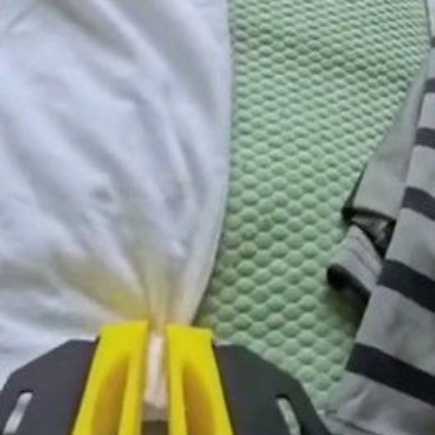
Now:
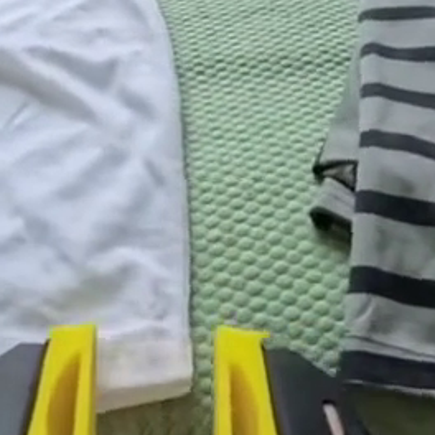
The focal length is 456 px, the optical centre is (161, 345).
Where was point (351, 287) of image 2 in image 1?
[350, 364]
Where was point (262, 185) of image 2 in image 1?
[283, 213]
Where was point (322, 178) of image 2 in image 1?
[348, 224]
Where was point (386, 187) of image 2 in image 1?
[417, 263]
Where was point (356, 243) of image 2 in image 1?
[369, 317]
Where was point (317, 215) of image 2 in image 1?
[334, 272]
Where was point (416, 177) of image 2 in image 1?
out of view
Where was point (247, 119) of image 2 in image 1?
[287, 119]
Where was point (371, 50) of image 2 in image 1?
out of view
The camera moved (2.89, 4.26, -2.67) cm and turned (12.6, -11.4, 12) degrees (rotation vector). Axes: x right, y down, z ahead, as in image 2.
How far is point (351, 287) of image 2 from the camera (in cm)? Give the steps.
Match in image 1: (350, 364)
Lens distortion: too large to triangulate
Depth ≈ 16.4 cm
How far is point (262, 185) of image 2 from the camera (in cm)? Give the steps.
Match in image 1: (283, 213)
Lens distortion: too large to triangulate
Depth ≈ 19.1 cm
